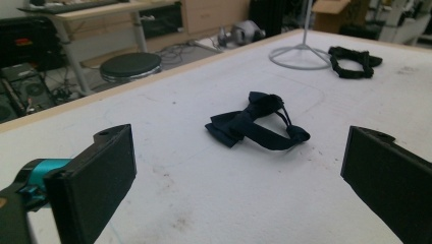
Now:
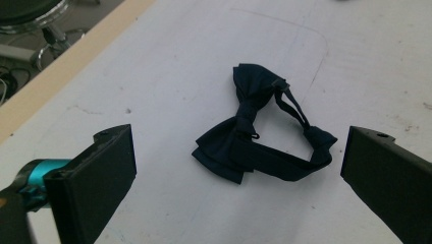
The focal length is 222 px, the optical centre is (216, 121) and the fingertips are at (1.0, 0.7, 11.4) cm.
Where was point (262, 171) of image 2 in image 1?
[250, 137]
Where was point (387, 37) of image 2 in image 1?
[372, 100]
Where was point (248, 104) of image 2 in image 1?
[252, 106]
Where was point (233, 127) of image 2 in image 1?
[238, 114]
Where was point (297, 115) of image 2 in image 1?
[285, 121]
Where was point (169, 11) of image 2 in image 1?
[221, 66]
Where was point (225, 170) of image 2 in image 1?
[224, 137]
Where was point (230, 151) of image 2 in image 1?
[232, 124]
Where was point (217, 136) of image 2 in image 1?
[225, 119]
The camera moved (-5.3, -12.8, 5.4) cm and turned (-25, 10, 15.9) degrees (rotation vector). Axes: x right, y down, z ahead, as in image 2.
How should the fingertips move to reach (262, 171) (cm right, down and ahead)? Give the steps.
Same point in image 1: (250, 137)
Lens distortion: small
With the camera's turn undone = (250, 137) rotated by (25, -10, -15.9) degrees = (201, 33)
Disparity in y = 33 − 171 = -138 px
Pixels from centre = 33 − 121 = -88 px
Depth = (focal length × move down − pixels from centre × move ahead) / disparity = (222 × (-12.8) − (-88) × 5.4) / (-138) = (-2841.6 − (-475.2)) / (-138) = -2366.4 / (-138) = 17.1 cm
Right of the camera = (x − centre x) × depth / focal length = (262 − 216) × 17.1 / 222 = 3.5 cm
Down from the camera = (y − centre y) × depth / focal length = (171 − 121) × 17.1 / 222 = 3.9 cm
Offset = (right, down, depth) − fingertips = (3.5, 3.9, 17.1) − (1.0, 0.7, 11.4) = (2.5, 3.2, 5.7) cm
Would the fingertips close on that exact spot? no
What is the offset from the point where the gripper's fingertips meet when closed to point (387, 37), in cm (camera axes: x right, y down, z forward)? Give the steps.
Same point in image 1: (372, 100)
Lens distortion: small
With the camera's turn undone = (372, 100) rotated by (25, -10, -15.9) degrees = (317, -43)
Disparity in y = -43 − 37 = -80 px
Pixels from centre = -43 − 121 = -164 px
Depth = (focal length × move down − pixels from centre × move ahead) / disparity = (222 × (-12.8) − (-164) × 5.4) / (-80) = (-2841.6 − (-885.6)) / (-80) = -1956 / (-80) = 24.4 cm
Right of the camera ≈ 19.1 cm
Down from the camera ≈ -9.5 cm
Offset = (right, down, depth) − fingertips = (19.1, -9.5, 24.4) − (1.0, 0.7, 11.4) = (18.1, -10.2, 13.0) cm
Would the fingertips close on that exact spot? no
